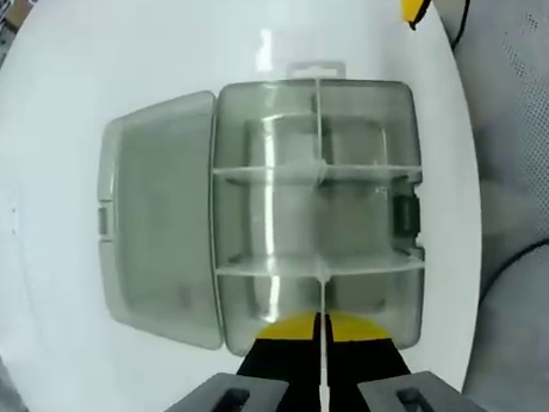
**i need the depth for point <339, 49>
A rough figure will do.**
It's roughly 18 cm from the lens.

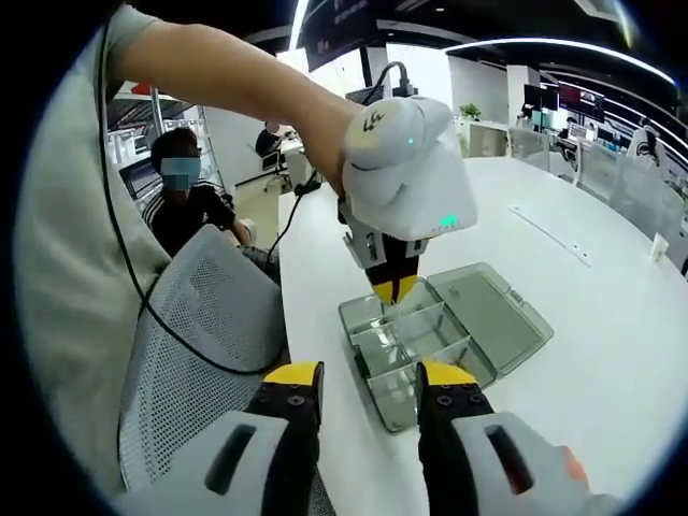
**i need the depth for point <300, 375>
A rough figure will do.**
It's roughly 9 cm from the lens.

